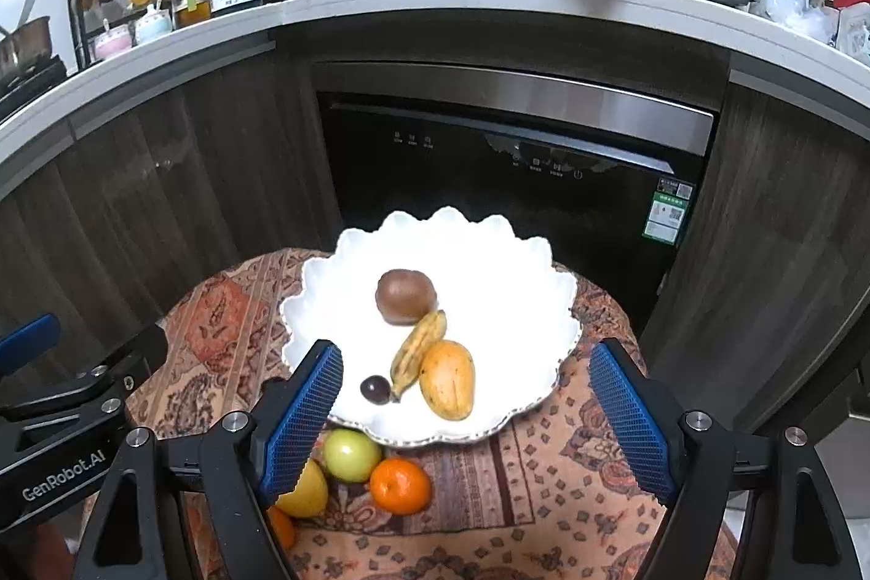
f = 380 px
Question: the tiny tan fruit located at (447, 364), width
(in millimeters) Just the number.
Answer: 48

